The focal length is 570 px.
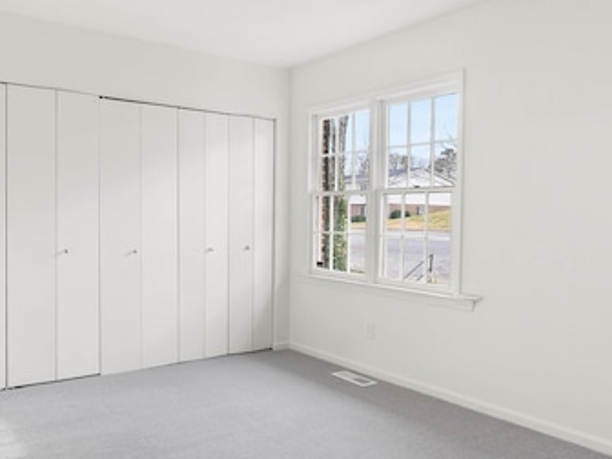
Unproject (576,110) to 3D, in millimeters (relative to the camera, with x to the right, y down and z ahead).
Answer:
(1564, -699, 3399)

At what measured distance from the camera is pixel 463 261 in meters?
4.00

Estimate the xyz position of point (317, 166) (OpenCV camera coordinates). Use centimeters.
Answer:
(10, -59, 533)

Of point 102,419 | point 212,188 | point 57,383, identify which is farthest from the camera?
point 212,188

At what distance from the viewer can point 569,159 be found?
3445 mm

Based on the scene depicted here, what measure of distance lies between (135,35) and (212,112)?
925 mm

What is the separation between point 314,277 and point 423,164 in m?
1.55

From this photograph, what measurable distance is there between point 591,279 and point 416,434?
4.39ft

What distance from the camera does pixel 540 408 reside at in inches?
142

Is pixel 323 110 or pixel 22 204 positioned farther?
pixel 323 110

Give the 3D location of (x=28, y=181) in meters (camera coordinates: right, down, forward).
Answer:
(-2.05, -0.36, 4.07)

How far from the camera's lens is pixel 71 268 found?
14.1ft

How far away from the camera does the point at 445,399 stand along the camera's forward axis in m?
4.09

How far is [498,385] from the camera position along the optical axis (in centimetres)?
381

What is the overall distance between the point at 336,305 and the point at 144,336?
165cm

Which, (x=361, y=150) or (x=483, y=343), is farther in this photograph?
(x=361, y=150)

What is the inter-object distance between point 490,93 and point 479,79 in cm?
13

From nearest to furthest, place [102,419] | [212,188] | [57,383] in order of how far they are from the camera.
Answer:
[102,419], [57,383], [212,188]

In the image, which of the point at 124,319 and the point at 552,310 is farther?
the point at 124,319

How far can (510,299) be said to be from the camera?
3742mm

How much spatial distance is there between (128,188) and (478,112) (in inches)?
108

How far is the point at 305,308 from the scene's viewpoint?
542 cm

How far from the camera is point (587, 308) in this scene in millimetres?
3380
